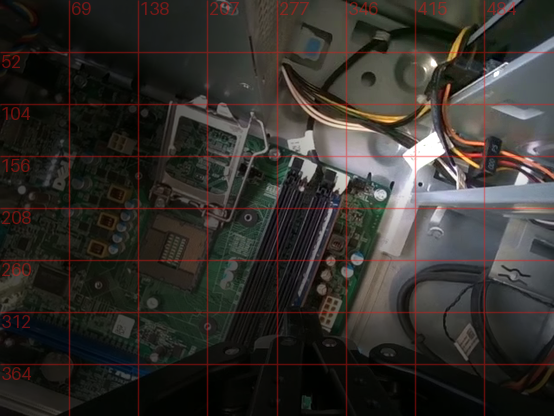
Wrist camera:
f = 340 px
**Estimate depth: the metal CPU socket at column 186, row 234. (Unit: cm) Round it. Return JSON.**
{"estimate_cm": 22}

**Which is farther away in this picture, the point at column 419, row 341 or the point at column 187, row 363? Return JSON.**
{"estimate": "point at column 419, row 341"}

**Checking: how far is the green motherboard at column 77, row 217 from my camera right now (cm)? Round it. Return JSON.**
{"estimate_cm": 22}

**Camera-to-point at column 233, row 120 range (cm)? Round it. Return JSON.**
{"estimate_cm": 19}

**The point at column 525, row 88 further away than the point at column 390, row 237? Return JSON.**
{"estimate": false}

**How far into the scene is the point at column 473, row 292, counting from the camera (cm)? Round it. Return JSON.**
{"estimate_cm": 21}

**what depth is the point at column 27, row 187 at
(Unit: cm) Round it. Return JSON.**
{"estimate_cm": 22}

